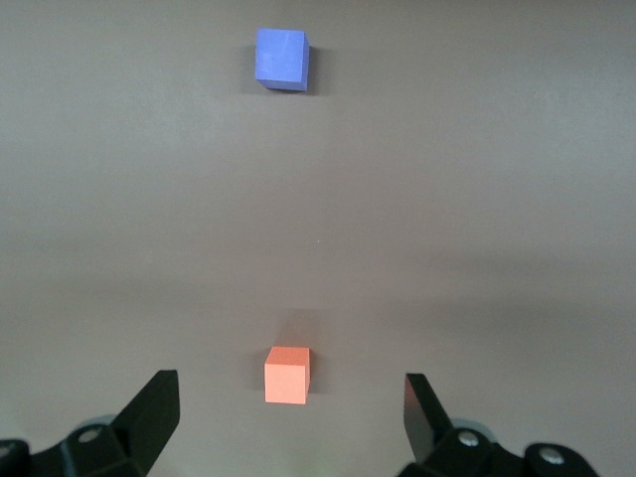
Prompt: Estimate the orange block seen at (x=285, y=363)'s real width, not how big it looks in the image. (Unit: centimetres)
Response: 6.7 cm

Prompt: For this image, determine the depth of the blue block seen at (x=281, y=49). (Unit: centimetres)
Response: 47.4 cm

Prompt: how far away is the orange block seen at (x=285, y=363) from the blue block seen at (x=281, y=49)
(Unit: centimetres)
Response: 43.3 cm

